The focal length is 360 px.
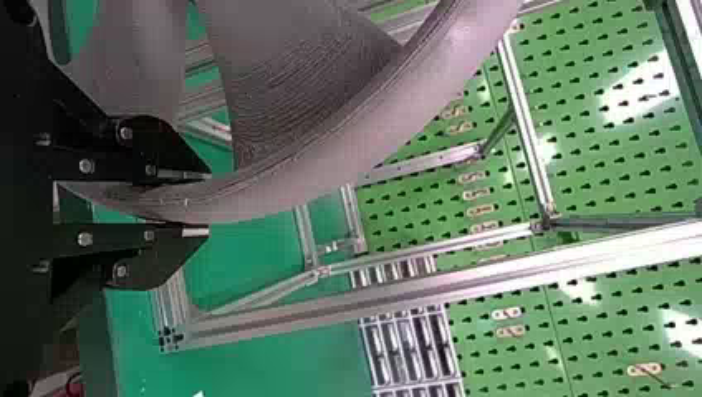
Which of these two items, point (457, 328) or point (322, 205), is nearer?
point (322, 205)

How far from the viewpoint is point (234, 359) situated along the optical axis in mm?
388

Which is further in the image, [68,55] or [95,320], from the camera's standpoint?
[68,55]

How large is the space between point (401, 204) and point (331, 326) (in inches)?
18.55

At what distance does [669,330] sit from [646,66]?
710 millimetres

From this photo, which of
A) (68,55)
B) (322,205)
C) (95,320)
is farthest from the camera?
(322,205)

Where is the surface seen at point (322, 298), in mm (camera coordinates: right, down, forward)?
(-23, 73, 268)

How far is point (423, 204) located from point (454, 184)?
0.358 ft

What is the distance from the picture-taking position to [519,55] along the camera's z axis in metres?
1.041

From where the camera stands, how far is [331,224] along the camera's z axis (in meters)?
0.923

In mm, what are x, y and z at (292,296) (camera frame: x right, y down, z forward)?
(-102, 161, 604)

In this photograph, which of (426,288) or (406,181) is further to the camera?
(406,181)

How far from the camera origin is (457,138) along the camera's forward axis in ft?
3.497

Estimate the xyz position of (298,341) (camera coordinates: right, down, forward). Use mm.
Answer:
(-85, 222, 564)

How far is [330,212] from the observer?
93.5 centimetres

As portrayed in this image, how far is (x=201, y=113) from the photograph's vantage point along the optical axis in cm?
30.9

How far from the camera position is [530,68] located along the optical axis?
103.3 centimetres

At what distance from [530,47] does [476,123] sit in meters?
0.269

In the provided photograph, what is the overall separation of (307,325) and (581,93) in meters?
1.077

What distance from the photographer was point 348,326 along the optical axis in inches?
33.60

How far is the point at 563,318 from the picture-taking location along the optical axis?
0.981 m

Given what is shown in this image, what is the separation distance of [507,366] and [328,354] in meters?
0.610

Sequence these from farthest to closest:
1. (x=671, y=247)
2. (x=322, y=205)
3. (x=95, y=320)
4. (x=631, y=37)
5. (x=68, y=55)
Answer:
(x=631, y=37)
(x=322, y=205)
(x=68, y=55)
(x=95, y=320)
(x=671, y=247)
